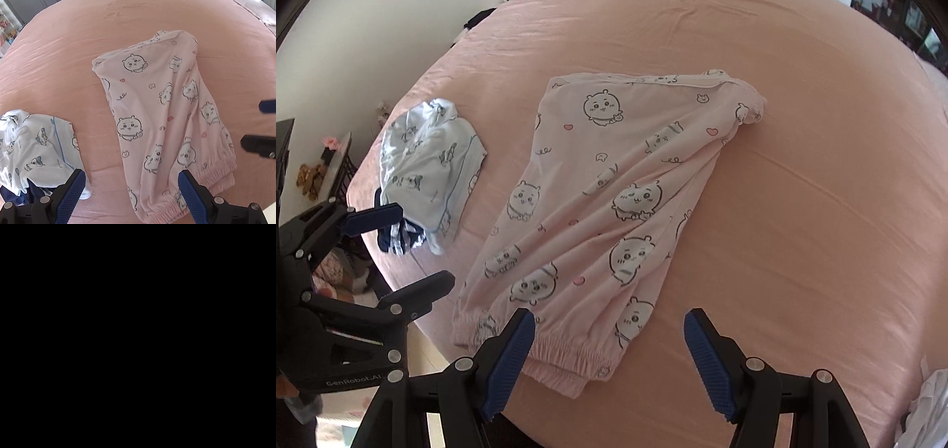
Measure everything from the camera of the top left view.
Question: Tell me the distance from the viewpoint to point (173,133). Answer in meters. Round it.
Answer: Measured from the camera, point (173,133) is 0.20 m away.

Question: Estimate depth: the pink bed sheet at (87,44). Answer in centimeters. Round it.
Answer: The distance between the lens and the pink bed sheet at (87,44) is 33 cm.

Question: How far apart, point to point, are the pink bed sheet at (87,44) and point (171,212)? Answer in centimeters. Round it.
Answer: The pink bed sheet at (87,44) and point (171,212) are 40 cm apart.

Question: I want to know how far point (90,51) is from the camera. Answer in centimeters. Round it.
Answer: In camera coordinates, point (90,51) has a depth of 31 cm.

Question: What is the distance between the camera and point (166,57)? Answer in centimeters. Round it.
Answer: The distance from the camera to point (166,57) is 25 cm.

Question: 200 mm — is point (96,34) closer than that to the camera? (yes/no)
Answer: no

